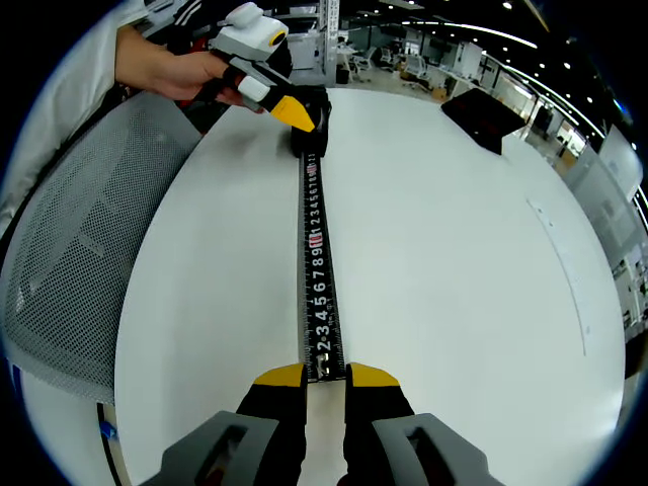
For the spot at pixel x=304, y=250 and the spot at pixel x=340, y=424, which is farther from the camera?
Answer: The spot at pixel x=304, y=250.
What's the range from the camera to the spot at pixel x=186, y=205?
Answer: 0.204 m.
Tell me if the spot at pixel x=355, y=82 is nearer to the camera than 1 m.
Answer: No.
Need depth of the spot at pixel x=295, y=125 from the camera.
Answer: 0.200 m.
